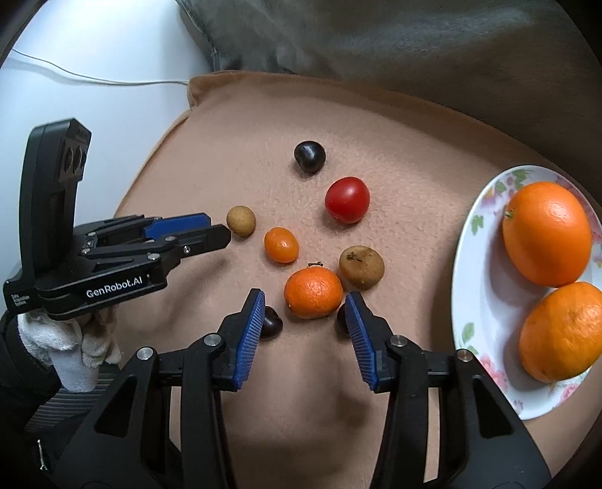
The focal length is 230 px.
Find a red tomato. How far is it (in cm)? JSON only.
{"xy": [348, 196], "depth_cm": 15.3}
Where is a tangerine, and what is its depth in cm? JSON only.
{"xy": [314, 289], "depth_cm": 13.5}
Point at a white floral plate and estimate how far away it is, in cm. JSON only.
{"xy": [492, 298], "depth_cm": 11.3}
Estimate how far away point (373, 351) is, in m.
0.073
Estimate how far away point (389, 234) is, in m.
0.159
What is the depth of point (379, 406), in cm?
12.0
